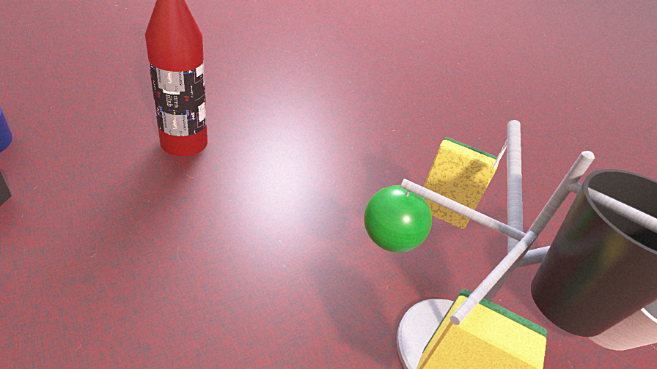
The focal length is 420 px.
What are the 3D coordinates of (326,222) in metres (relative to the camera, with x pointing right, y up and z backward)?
(-0.003, -0.056, -0.625)

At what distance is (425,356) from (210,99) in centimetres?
65.4

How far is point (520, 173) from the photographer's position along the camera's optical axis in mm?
420

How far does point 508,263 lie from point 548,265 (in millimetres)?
39

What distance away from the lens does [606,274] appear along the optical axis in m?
0.282

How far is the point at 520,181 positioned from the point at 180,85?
46.3 centimetres

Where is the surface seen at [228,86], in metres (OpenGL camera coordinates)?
(-0.206, 0.203, -0.871)

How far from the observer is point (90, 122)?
716 mm

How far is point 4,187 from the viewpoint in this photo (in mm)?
558

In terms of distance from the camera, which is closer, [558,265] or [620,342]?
[558,265]

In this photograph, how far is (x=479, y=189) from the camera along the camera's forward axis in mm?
508

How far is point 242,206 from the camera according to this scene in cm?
62.4

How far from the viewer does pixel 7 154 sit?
24.83 inches

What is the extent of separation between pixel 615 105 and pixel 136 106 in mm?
1125

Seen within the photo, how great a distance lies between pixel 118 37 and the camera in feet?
3.134

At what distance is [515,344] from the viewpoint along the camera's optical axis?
27.6 centimetres

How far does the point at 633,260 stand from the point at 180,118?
1.896 ft

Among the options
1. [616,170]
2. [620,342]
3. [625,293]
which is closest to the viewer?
[625,293]

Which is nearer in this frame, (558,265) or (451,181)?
(558,265)

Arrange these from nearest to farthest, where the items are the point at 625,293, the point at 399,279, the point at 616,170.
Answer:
the point at 625,293, the point at 616,170, the point at 399,279

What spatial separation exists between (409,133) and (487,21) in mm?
835

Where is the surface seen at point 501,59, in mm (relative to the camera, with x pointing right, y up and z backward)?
(487, 353, -1197)

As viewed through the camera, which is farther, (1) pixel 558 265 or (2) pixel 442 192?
(2) pixel 442 192
